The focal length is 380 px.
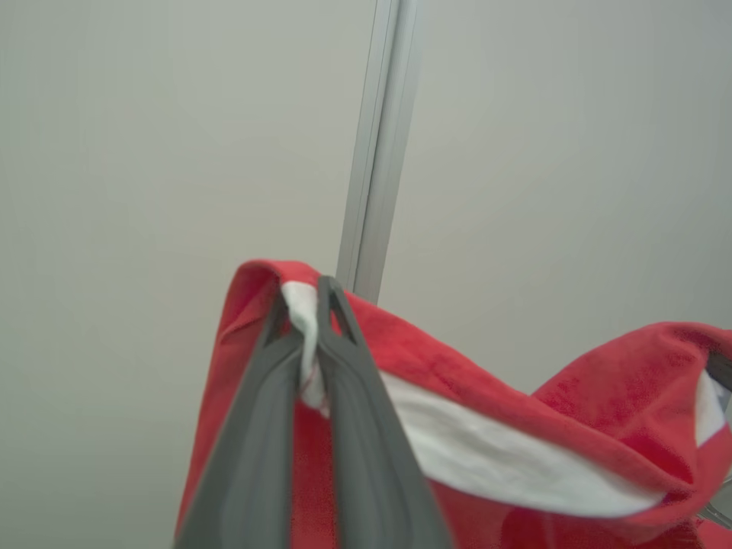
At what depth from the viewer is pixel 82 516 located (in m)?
0.396

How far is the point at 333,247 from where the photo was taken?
17.99 inches

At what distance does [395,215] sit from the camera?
0.488 m

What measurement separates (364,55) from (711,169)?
0.578 m

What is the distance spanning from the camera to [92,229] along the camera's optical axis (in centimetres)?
33.6

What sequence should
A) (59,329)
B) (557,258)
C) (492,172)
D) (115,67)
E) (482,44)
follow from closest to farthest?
(115,67) < (59,329) < (482,44) < (492,172) < (557,258)

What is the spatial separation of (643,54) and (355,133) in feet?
1.442

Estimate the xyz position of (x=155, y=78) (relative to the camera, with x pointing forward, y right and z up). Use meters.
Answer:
(0.331, -0.205, 0.193)

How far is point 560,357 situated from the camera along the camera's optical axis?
0.684 meters

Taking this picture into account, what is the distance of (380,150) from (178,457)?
0.451 m

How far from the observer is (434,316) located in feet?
1.812

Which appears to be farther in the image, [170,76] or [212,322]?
[212,322]

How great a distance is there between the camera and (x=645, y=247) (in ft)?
2.073

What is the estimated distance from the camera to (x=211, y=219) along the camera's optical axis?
0.385 m

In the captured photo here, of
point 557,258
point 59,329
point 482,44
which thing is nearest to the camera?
point 59,329

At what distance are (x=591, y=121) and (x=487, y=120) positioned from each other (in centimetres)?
17.1

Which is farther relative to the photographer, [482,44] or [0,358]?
[482,44]

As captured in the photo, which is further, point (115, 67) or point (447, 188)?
point (447, 188)

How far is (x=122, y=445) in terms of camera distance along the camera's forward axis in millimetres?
398

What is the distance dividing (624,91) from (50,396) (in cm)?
82.5

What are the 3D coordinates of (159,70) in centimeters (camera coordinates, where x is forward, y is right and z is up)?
(33.1, -20.1, 20.0)

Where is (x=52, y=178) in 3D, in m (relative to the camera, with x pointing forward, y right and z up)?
(0.311, -0.298, 0.091)

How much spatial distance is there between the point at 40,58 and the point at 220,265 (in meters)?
0.254
